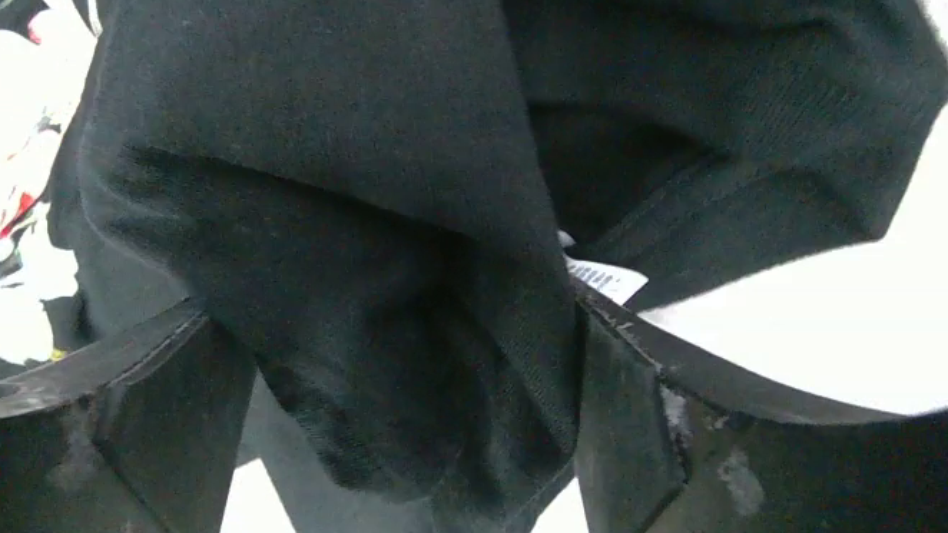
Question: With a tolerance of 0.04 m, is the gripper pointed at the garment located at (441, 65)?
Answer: no

